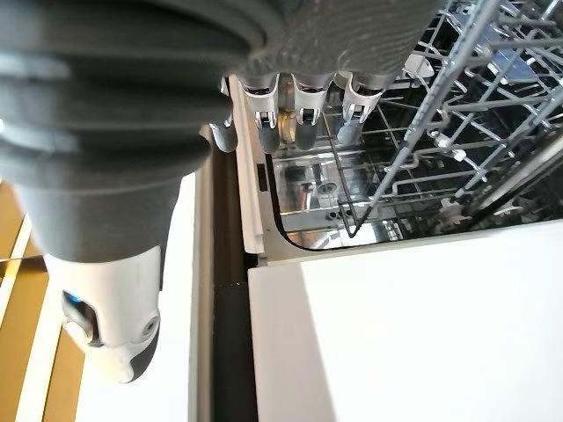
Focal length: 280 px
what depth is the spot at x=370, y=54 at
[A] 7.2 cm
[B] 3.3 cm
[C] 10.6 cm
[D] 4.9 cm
A

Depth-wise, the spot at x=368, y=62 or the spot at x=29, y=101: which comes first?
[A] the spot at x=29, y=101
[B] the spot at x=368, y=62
A

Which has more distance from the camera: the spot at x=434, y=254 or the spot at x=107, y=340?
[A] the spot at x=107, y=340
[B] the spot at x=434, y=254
B

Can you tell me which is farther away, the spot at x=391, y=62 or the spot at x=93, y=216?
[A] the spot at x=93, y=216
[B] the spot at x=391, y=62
B

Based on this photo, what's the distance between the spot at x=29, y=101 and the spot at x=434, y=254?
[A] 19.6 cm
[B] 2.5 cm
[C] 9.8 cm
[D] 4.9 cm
A

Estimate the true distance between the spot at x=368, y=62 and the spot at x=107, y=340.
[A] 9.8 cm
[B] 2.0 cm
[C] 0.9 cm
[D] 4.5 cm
A

